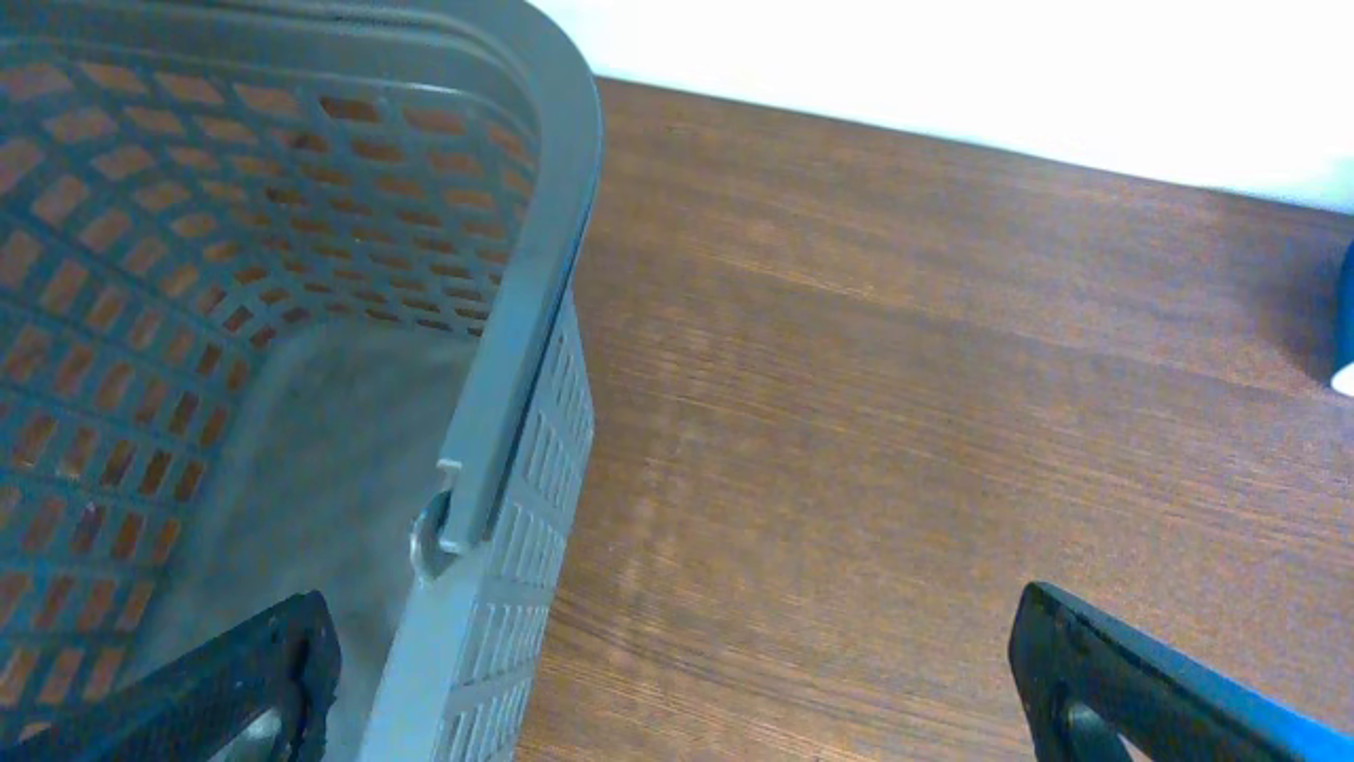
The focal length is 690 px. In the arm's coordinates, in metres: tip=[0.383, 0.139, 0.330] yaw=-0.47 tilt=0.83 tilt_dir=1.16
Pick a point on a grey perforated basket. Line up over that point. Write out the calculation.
Grey perforated basket: at (299, 170)
Going straight down, the gripper lands at: (718, 646)
Offset right in the image ≈ -0.187 m
Offset up in the image ≈ 0.203 m
Image right, in the arm's axes = (cos(yaw), sin(yaw)) = (cos(-0.47), sin(-0.47)) = (0.892, -0.453)
Image up, in the arm's axes = (-sin(yaw), cos(yaw)) = (0.453, 0.892)
Move = offset right × image right + offset up × image up = -0.187 × (0.892, -0.453) + 0.203 × (0.453, 0.892) = (-0.075, 0.266) m
Target = tip + move = (0.383, 0.139) + (-0.075, 0.266) = (0.308, 0.405) m
Distance to move = √((-0.075)² + 0.266²) = 0.276 m
Lined up before the move (within 0.02 m)? 0.276 ≥ 0.02, so no
